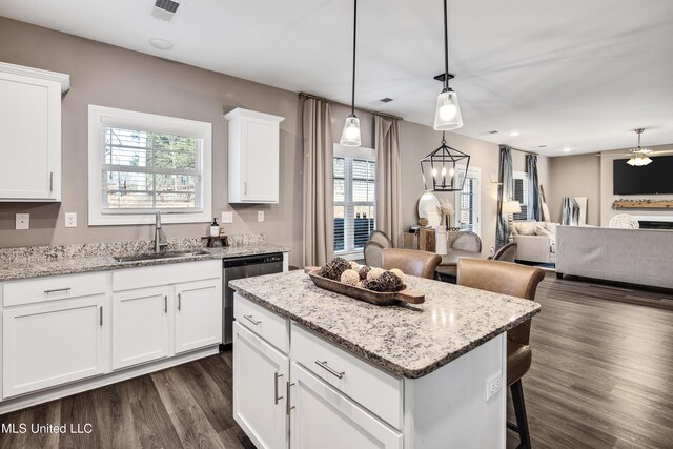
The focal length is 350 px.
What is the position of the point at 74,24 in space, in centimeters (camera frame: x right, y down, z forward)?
(-203, -154, 269)

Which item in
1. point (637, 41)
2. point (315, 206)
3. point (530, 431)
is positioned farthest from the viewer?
point (315, 206)

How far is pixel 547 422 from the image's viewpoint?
7.00ft

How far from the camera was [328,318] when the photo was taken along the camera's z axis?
135 cm

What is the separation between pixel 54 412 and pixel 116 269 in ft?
3.16

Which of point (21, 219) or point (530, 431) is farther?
point (21, 219)

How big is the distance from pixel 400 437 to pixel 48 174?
9.56 ft

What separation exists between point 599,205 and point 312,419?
10480 mm

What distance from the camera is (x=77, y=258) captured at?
280 cm

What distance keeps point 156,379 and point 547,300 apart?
189 inches

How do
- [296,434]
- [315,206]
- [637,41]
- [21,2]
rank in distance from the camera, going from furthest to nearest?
[315,206], [637,41], [21,2], [296,434]

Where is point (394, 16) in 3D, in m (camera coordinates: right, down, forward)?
(0.43, -1.55, 2.59)

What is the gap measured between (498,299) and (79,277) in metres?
2.66

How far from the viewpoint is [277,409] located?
5.08 ft

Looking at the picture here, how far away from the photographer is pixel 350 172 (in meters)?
4.94

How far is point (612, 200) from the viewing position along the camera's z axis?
8805mm

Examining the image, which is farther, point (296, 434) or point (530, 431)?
point (530, 431)

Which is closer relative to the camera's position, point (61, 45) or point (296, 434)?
point (296, 434)

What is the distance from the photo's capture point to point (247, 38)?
2914 millimetres

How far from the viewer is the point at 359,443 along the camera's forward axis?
45.0 inches

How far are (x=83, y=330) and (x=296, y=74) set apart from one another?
2.95 meters

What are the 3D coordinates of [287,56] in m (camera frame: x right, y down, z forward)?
(-0.46, -1.57, 3.25)

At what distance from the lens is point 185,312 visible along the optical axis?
9.51 feet
